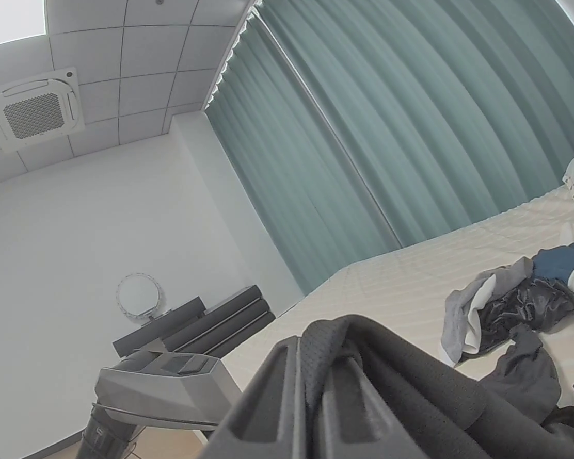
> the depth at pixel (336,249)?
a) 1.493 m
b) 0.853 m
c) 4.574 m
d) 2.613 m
d
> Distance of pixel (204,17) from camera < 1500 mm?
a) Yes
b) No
b
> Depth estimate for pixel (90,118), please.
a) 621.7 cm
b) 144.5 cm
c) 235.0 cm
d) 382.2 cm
c
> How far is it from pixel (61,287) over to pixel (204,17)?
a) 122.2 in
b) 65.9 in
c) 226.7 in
a
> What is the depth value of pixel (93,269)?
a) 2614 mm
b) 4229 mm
a
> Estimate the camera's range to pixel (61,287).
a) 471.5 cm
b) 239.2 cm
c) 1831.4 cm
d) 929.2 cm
b
